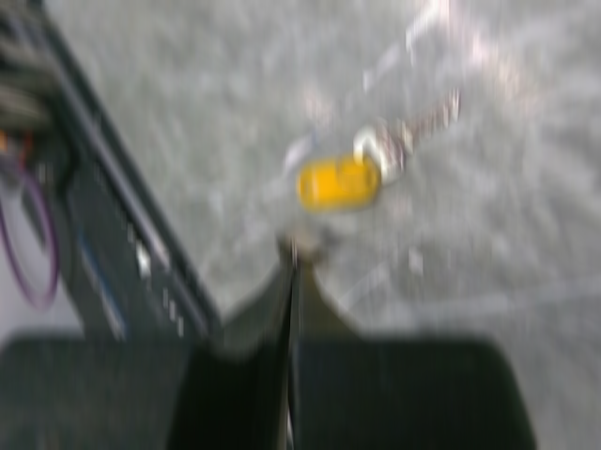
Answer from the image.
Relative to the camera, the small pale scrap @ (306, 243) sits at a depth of 21.0 cm.
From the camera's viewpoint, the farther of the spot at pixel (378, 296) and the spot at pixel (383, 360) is the spot at pixel (378, 296).
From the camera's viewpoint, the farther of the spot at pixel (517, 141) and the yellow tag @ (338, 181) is the yellow tag @ (338, 181).
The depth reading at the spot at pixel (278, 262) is 22.3 cm.
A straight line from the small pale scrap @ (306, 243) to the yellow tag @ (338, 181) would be 4.2 cm long.
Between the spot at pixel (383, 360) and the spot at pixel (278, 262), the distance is 19.3 cm.
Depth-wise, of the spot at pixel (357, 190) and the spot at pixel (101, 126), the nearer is the spot at pixel (357, 190).
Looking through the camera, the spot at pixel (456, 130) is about 16.5 cm away.
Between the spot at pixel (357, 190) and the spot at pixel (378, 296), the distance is 5.6 cm.
